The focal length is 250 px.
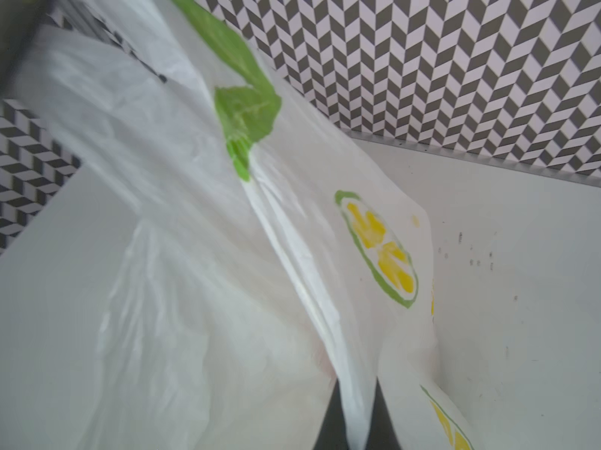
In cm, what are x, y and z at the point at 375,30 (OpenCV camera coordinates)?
(11.2, -26.4, 35.9)

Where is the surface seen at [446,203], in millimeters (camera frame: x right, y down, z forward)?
(263, -35, 415)

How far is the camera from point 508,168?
0.42 metres

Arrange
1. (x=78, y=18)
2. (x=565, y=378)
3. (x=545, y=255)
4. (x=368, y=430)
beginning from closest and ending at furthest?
1. (x=368, y=430)
2. (x=565, y=378)
3. (x=545, y=255)
4. (x=78, y=18)

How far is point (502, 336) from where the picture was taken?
30.6 centimetres

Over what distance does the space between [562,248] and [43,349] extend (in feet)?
2.68

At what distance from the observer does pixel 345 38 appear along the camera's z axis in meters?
0.39

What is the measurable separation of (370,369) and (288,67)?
0.51 m

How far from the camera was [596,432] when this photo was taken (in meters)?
0.24

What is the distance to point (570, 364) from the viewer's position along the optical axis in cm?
27.2

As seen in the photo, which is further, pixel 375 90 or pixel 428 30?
pixel 375 90

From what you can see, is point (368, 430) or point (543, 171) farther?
point (543, 171)

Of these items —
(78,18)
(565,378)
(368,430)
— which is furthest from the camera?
(78,18)

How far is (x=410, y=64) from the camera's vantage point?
36.9cm

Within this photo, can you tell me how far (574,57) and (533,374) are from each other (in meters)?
0.38

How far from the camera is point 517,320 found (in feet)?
1.01

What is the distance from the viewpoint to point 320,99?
499mm

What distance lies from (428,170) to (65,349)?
0.66m

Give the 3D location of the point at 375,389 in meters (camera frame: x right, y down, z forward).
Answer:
(0.021, 0.044, 0.068)

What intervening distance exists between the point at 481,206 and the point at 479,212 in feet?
0.05

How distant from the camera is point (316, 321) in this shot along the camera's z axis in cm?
7.7

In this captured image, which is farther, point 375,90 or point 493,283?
point 375,90

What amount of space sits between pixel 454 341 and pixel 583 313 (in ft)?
0.62
